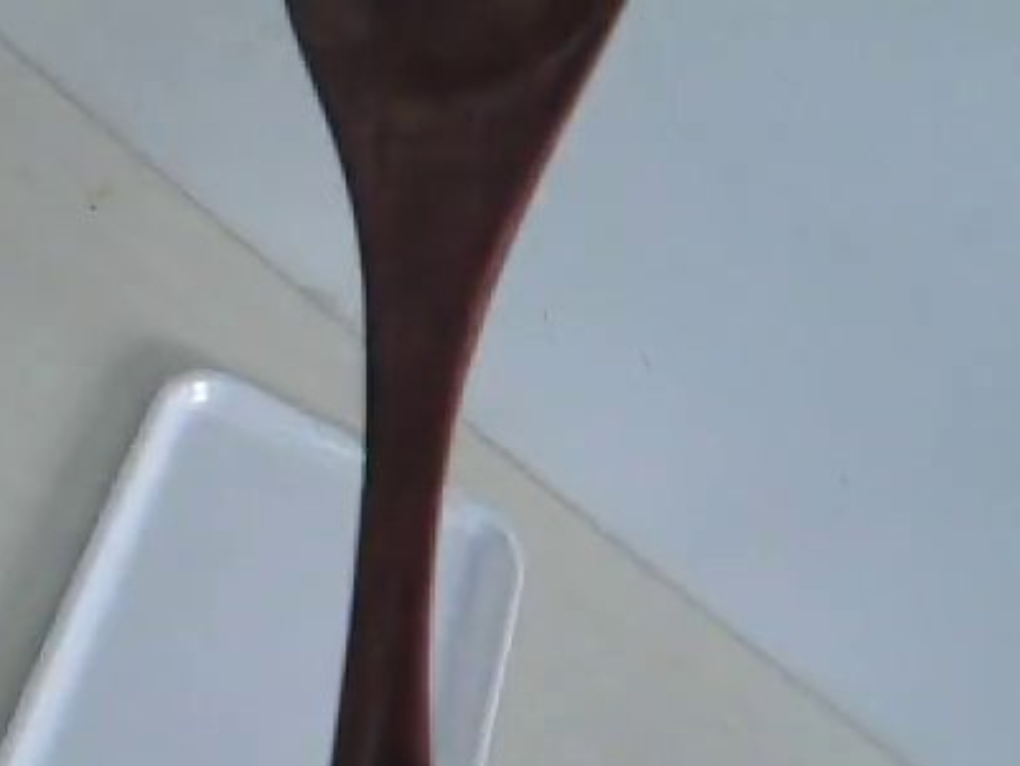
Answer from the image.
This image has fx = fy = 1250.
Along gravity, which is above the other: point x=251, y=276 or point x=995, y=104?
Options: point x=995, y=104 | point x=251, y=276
point x=995, y=104

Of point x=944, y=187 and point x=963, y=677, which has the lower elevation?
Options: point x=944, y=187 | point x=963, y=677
point x=963, y=677

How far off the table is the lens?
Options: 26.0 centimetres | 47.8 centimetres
47.8 centimetres

